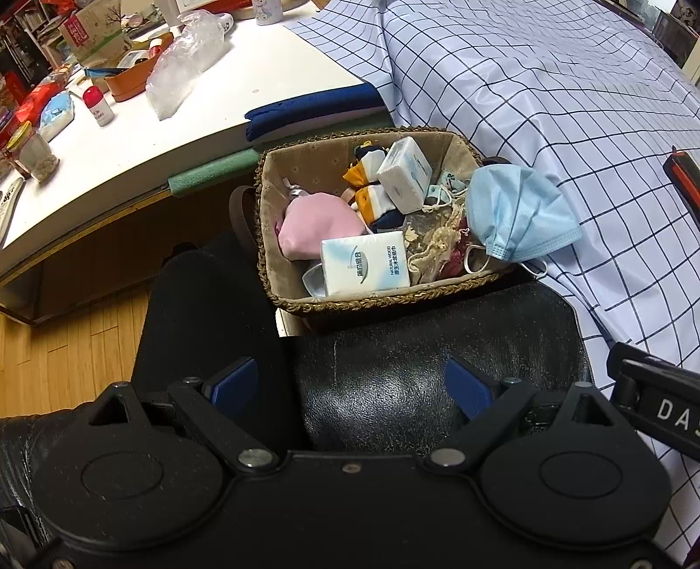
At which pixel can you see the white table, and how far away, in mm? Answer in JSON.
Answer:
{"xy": [175, 127], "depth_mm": 394}

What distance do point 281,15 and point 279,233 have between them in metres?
0.602

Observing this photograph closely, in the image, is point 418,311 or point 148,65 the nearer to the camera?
point 418,311

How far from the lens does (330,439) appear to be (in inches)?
7.84

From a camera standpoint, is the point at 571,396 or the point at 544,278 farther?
the point at 544,278

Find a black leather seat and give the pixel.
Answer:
(438,363)

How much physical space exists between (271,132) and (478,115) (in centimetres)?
27.4

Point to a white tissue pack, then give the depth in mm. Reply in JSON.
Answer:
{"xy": [365, 263], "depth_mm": 280}

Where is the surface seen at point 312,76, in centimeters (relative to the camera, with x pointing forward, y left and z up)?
(42.5, 6.1, 32.0)

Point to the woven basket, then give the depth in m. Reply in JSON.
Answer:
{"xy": [350, 304], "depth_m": 0.255}

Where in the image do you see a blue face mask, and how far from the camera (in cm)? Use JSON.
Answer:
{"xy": [516, 215], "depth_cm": 23.4}

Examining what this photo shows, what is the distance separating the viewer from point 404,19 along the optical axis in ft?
1.269

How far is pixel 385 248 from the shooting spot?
0.282m

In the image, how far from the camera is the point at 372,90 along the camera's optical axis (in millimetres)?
399

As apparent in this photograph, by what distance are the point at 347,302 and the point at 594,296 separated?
0.717 feet

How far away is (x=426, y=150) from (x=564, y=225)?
0.605ft

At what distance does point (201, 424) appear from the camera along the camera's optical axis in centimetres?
6.9

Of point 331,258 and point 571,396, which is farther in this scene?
point 331,258

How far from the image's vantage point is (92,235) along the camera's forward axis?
639mm

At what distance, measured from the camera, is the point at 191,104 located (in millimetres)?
415

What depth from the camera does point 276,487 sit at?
0.167 feet

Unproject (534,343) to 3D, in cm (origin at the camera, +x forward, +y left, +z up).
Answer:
(20.3, -12.9, -4.1)

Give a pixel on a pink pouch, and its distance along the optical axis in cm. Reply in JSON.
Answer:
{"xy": [320, 228], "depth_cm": 30.4}
